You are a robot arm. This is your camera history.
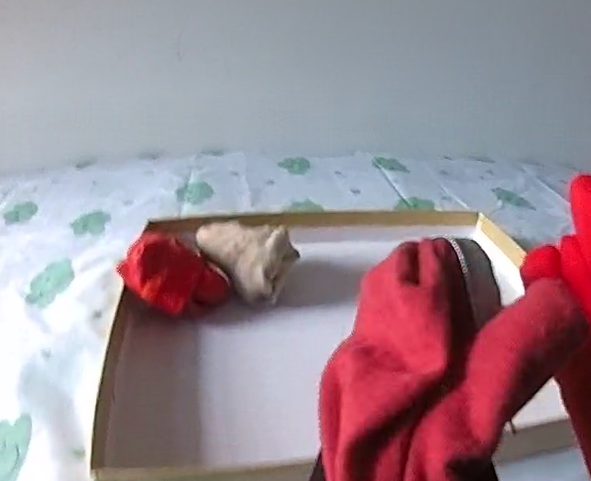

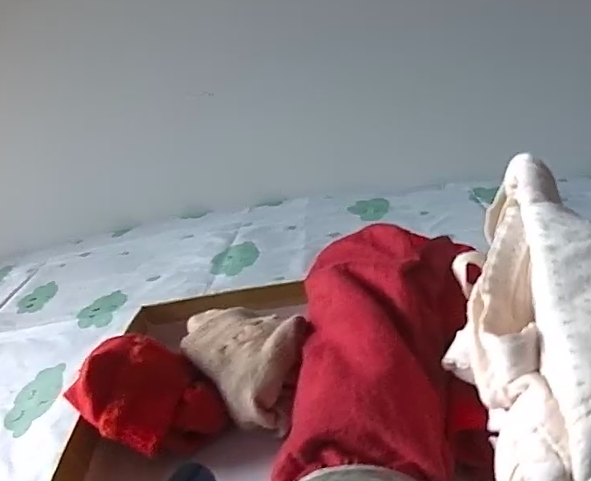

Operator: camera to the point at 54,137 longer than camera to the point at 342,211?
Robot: yes
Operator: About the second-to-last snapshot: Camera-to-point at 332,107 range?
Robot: 0.651 m
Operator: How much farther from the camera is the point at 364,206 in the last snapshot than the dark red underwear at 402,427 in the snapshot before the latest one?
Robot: 0.406 m
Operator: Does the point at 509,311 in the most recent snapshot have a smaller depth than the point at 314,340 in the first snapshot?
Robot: yes
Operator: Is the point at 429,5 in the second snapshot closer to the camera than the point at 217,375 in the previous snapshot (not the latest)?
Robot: no
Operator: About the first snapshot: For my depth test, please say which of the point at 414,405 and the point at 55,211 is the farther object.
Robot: the point at 55,211
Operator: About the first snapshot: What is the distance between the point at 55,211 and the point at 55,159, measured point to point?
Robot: 0.189 m
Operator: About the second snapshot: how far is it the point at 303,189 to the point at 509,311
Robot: 0.434 m
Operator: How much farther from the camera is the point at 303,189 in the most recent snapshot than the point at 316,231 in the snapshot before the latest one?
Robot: 0.144 m
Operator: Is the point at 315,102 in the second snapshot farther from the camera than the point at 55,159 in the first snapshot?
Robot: no
